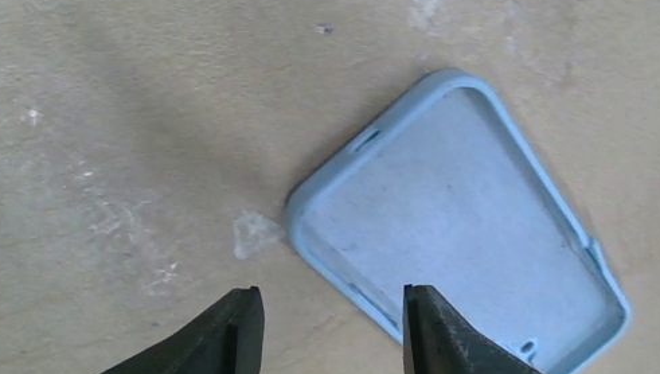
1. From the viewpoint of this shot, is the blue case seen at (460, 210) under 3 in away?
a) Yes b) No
b
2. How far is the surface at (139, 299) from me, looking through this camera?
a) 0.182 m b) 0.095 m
a
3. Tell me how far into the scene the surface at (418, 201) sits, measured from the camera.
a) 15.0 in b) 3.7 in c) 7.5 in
c
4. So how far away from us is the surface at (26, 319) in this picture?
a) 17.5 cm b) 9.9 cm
a
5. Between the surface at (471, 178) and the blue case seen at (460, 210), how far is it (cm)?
1.2 cm.
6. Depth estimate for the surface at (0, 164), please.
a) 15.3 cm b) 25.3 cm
a
